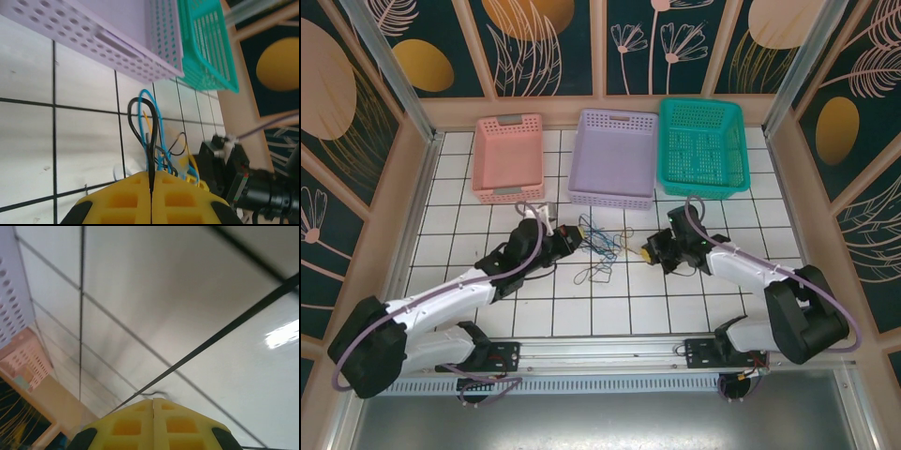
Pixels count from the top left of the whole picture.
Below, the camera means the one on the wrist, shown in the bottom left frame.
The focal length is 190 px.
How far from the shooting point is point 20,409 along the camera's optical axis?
0.667 metres

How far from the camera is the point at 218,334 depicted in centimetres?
10.1

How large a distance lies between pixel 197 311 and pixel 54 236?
112 mm

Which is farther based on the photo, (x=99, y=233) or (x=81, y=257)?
(x=81, y=257)

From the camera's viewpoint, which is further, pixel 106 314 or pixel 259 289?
pixel 106 314

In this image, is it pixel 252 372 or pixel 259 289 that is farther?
pixel 252 372

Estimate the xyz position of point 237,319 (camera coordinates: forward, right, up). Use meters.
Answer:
(0.088, 0.042, 0.010)

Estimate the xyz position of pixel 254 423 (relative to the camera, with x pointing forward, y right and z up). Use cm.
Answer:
(13.5, 7.8, -6.2)

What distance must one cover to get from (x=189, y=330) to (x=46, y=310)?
207 mm

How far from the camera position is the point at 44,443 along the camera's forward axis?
64.8cm

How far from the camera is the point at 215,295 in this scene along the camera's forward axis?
87mm

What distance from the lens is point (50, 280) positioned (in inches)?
6.91

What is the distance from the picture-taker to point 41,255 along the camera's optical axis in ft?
0.504

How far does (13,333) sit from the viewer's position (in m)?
0.259

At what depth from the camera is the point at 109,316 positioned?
155 millimetres

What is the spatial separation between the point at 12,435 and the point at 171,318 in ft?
2.586

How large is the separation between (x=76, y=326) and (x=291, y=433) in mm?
216
